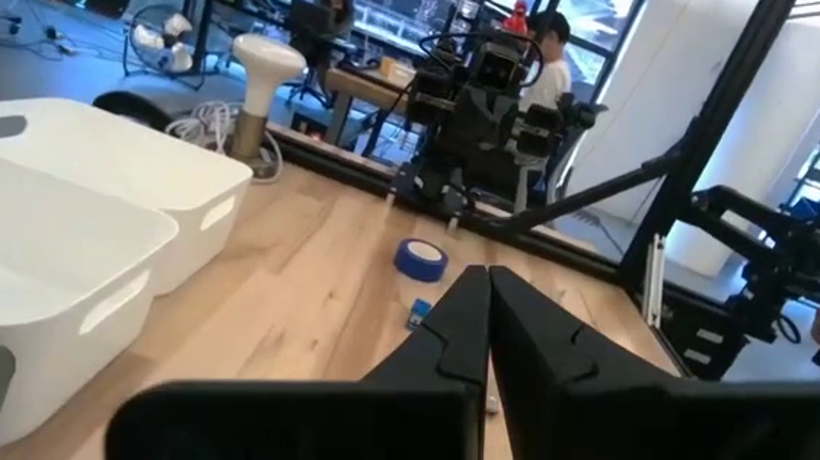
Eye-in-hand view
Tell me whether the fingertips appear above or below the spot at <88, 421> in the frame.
Above
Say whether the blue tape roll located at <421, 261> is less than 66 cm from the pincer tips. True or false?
True
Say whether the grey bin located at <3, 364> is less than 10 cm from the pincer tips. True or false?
False
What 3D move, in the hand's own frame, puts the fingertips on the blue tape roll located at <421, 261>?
Left by 3.9 cm; down by 19.3 cm; forward by 39.1 cm
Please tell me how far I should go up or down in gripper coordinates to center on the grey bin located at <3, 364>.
Down by 7.8 cm
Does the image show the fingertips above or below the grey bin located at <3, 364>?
Above
